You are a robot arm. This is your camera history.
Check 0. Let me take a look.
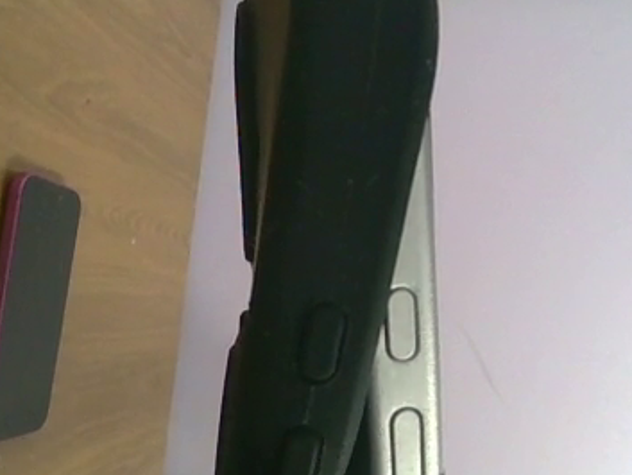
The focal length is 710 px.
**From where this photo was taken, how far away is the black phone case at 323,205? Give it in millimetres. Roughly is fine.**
Measured from the camera, the black phone case at 323,205 is 62 mm away.

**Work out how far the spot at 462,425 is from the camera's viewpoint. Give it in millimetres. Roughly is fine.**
The spot at 462,425 lies at roughly 721 mm from the camera.

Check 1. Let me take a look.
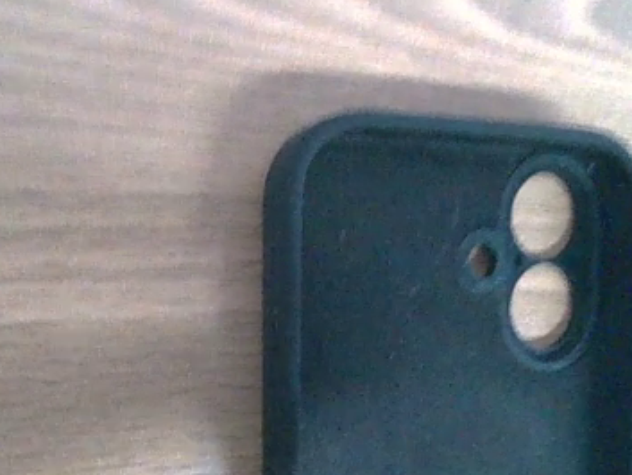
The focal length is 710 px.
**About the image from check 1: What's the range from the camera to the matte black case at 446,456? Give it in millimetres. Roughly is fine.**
The matte black case at 446,456 lies at roughly 132 mm from the camera.

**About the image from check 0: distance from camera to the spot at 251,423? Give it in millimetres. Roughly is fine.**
The spot at 251,423 appears at a camera distance of 65 mm.

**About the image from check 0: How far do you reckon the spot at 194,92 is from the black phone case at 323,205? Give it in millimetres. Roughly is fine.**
The distance from the spot at 194,92 to the black phone case at 323,205 is 622 mm.

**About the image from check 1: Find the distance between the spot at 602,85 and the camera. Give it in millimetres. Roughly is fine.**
Along the camera's viewing axis, the spot at 602,85 is 151 mm out.

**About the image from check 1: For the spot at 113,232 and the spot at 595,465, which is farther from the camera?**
Comparing how far the spot at 113,232 and the spot at 595,465 are from the camera, the farther is the spot at 595,465.

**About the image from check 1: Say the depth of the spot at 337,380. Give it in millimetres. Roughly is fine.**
The spot at 337,380 lies at roughly 123 mm from the camera.

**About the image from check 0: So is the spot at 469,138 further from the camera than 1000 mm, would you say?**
no

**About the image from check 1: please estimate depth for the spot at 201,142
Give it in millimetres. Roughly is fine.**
The camera is separated from the spot at 201,142 by 116 mm.

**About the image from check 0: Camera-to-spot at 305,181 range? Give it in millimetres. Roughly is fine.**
The depth of the spot at 305,181 is 61 mm.

